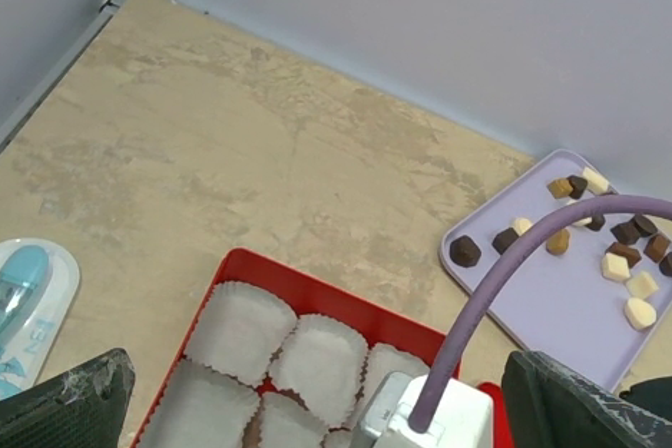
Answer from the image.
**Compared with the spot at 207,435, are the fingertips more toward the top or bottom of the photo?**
top

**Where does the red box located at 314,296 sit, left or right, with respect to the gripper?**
left

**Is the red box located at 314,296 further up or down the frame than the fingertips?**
up

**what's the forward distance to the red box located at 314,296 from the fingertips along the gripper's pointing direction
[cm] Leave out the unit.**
23.0

